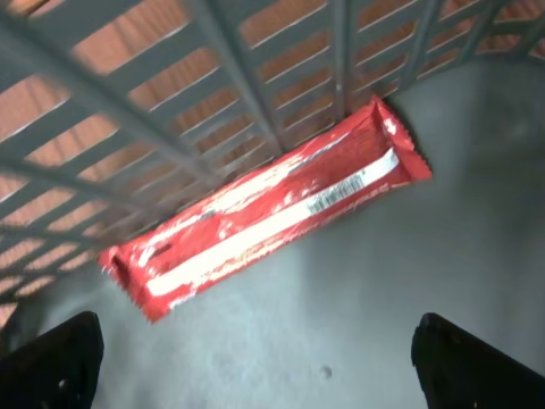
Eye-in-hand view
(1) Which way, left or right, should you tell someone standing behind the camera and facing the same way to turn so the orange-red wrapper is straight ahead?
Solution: right
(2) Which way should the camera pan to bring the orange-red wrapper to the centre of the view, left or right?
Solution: right
